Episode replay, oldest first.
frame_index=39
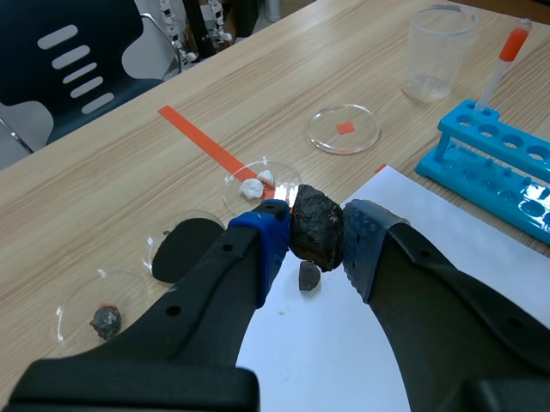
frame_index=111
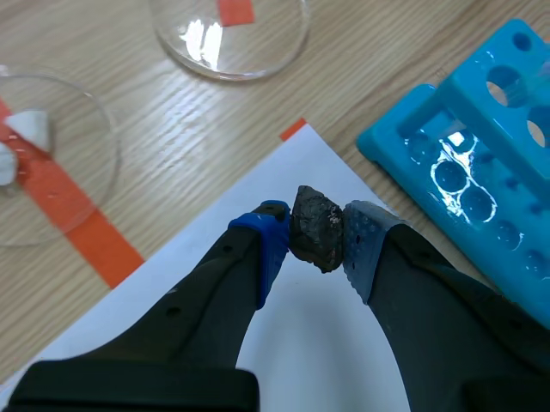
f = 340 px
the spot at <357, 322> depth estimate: 0.175 m
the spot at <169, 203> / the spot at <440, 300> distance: 0.133 m
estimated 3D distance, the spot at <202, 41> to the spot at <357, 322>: 0.178 m
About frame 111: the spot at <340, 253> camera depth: 0.149 m
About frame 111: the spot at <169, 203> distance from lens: 0.173 m
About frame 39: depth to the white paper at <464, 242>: 0.323 m
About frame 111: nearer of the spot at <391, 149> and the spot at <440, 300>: The spot at <440, 300>
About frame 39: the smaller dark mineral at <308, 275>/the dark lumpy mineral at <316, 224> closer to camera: The dark lumpy mineral
